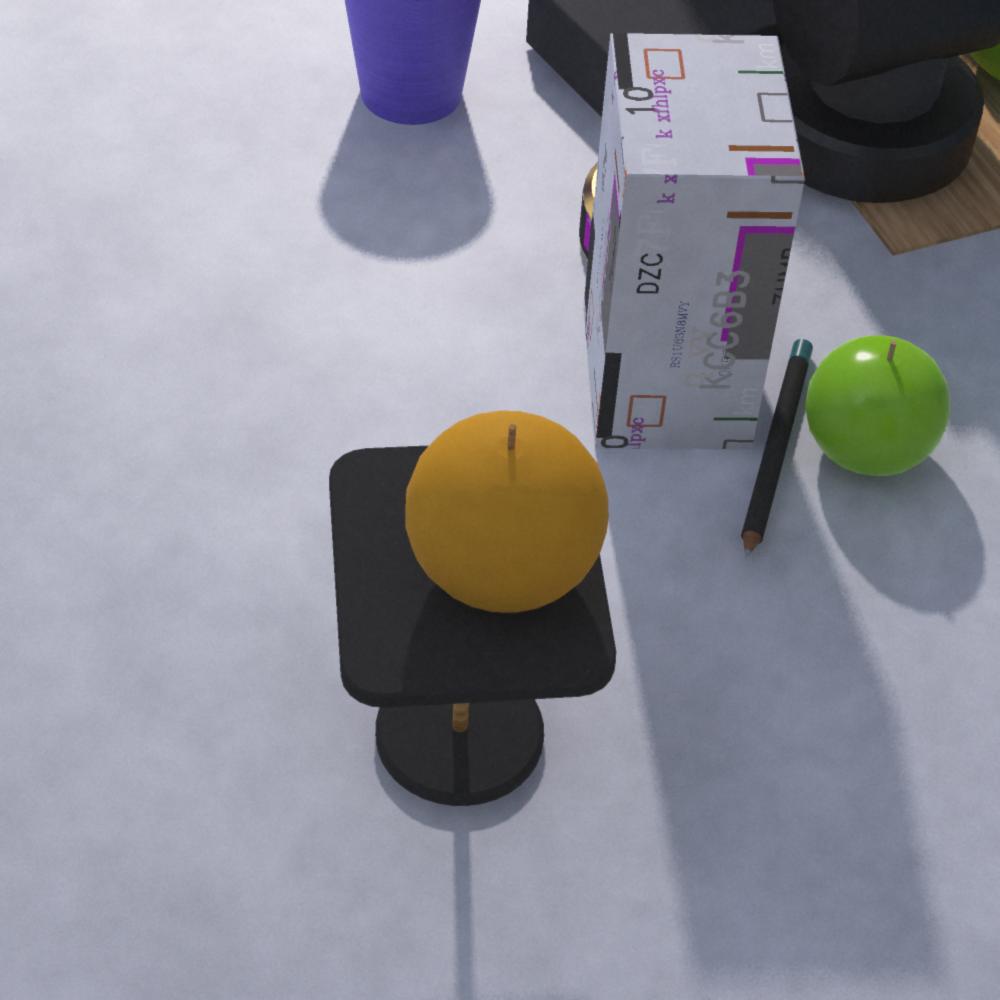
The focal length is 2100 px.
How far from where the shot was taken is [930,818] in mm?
822

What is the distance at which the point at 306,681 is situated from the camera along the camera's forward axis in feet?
2.795

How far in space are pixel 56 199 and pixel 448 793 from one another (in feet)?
1.309

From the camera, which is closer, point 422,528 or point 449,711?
point 422,528

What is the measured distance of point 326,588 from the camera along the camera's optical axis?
88.4cm

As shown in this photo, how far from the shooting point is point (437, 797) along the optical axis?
31.93 inches

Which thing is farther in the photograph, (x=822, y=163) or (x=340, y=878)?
(x=822, y=163)

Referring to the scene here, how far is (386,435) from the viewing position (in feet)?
3.093

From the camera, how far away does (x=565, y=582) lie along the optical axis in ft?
2.331

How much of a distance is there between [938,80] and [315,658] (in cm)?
44.0

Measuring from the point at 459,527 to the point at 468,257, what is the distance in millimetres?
350

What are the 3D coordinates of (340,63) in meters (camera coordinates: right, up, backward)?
(-0.085, 0.232, -1.118)

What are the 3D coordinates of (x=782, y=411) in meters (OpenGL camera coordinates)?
(0.128, 0.040, -0.950)

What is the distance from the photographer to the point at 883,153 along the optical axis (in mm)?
1031

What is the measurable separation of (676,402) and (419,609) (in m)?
0.227

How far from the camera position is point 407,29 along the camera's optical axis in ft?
3.384

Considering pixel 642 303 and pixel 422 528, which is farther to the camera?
pixel 642 303
